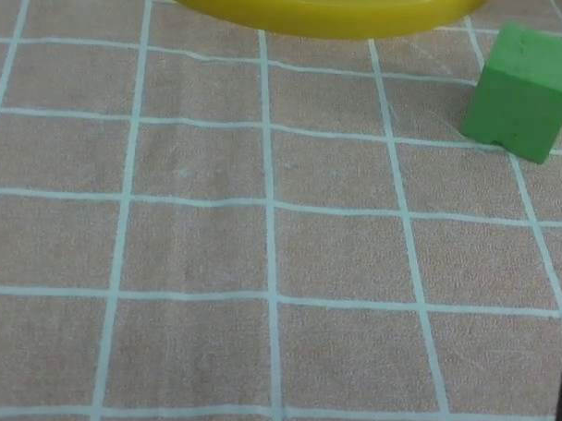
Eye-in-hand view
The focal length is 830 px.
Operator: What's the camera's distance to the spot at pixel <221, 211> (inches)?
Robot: 11.0 in
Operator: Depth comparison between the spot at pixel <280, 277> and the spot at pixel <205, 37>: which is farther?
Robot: the spot at pixel <205, 37>
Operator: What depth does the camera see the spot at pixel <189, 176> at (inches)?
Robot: 11.3 in
